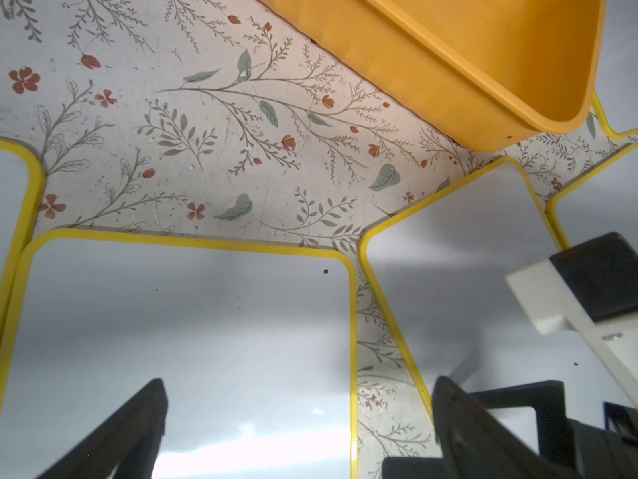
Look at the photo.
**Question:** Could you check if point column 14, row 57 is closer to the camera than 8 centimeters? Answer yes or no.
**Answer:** No

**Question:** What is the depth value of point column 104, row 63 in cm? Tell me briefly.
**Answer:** Somewhere near 17.3 centimeters.

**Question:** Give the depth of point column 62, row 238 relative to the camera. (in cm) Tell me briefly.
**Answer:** About 15.0 centimeters from the camera.

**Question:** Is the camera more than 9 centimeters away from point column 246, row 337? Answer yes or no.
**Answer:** Yes

